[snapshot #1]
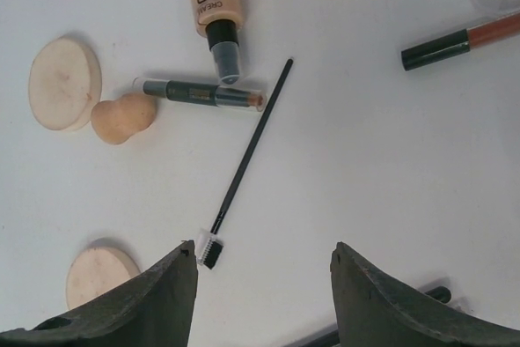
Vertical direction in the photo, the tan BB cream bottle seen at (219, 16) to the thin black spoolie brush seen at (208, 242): down.
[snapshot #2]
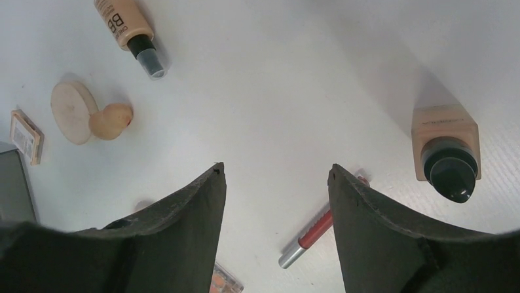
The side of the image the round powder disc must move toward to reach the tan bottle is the right.
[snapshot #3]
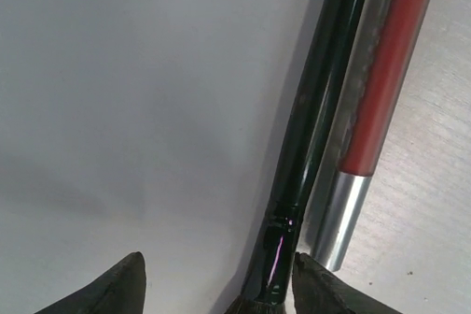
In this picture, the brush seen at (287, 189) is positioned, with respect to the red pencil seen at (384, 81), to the left.
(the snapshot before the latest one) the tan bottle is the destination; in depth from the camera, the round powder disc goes closer
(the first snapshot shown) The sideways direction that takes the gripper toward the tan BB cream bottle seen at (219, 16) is left.
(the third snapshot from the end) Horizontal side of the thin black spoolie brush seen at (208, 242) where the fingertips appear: right
